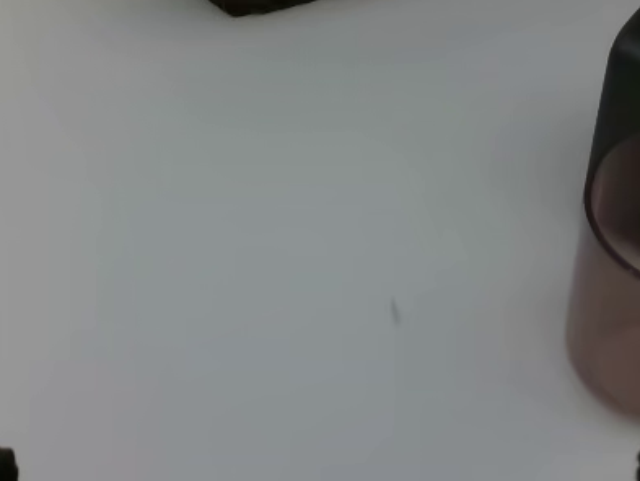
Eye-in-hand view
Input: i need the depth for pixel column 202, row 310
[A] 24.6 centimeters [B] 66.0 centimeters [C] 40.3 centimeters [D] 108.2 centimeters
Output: [C]
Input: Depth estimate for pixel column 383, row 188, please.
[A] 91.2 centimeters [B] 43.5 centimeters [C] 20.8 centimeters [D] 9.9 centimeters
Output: [B]
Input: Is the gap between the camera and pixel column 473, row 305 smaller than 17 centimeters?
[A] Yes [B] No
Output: [B]
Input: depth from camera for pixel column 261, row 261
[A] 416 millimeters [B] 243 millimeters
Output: [A]
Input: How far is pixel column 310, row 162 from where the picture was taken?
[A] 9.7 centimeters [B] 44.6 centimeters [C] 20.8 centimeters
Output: [B]
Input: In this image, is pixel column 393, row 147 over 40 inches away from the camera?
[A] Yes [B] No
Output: [B]
